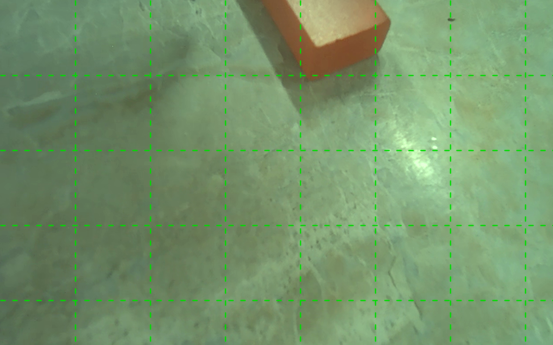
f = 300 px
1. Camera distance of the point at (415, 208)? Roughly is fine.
9 cm
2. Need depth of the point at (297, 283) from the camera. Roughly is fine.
8 cm
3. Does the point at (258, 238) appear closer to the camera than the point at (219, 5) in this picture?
yes
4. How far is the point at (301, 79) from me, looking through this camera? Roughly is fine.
10 cm
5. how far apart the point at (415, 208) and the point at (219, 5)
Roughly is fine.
10 cm
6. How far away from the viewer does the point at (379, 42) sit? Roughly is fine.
10 cm
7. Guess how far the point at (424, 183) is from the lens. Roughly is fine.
9 cm
